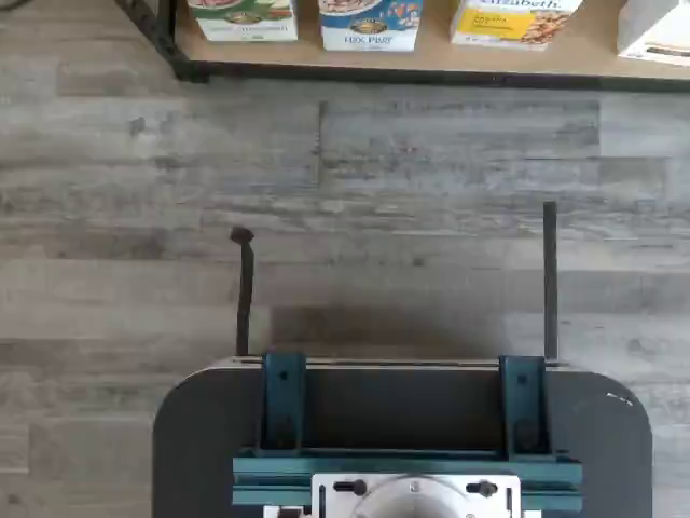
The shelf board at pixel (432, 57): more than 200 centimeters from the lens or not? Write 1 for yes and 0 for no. 0
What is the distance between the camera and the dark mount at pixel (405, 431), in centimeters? 65.8 centimeters.
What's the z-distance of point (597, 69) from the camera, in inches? 36.0 inches.
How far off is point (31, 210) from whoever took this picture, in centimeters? 100.1 centimeters.
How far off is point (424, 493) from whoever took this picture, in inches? 22.3 inches.
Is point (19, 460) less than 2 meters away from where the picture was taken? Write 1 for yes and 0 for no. 1
